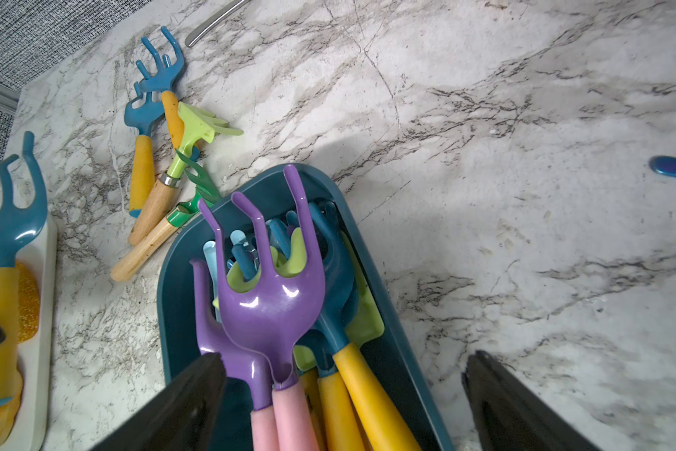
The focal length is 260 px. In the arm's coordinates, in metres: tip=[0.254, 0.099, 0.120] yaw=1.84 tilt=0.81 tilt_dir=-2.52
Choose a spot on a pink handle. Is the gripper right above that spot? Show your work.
Pink handle: at (298, 444)
Going straight down, the gripper lands at: (396, 335)
Offset right in the picture: about -0.043 m
Offset up in the picture: about -0.045 m
Picture right, in the arm's axes = (cos(yaw), sin(yaw)) = (cos(1.84), sin(1.84)) = (-0.266, 0.964)
Picture up, in the arm's axes = (-sin(yaw), cos(yaw)) = (-0.964, -0.266)
Move = offset right * picture right + offset up * picture up = -0.043 * (-0.266, 0.964) + (-0.045) * (-0.964, -0.266) = (0.055, -0.029) m
Target = tip + move = (0.254, 0.099) + (0.055, -0.029) = (0.309, 0.070) m
Length of the move = sqrt(0.055^2 + (-0.029)^2) = 0.062 m
Lined up (within 0.02 m)? 0.062 >= 0.02, so no
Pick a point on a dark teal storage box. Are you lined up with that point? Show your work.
Dark teal storage box: at (176, 320)
Going straight down, the gripper lands at: (396, 335)
Offset right in the picture: about -0.157 m
Offset up in the picture: about 0.009 m
Picture right, in the arm's axes = (cos(yaw), sin(yaw)) = (cos(1.84), sin(1.84)) = (-0.266, 0.964)
Picture up, in the arm's axes = (-sin(yaw), cos(yaw)) = (-0.964, -0.266)
Move = offset right * picture right + offset up * picture up = -0.157 * (-0.266, 0.964) + 0.009 * (-0.964, -0.266) = (0.033, -0.154) m
Target = tip + move = (0.254, 0.099) + (0.033, -0.154) = (0.287, -0.055) m
Length of the move = sqrt(0.033^2 + (-0.154)^2) = 0.157 m
Lined up (within 0.02 m)? 0.157 >= 0.02, so no
